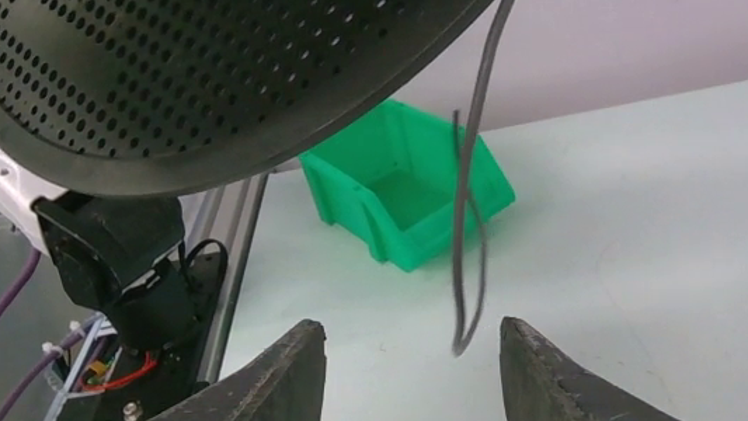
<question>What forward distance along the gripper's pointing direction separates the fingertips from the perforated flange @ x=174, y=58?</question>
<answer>2.3 centimetres.</answer>
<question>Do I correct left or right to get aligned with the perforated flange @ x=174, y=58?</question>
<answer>Left.</answer>
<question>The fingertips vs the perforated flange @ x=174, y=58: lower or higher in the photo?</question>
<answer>Lower.</answer>
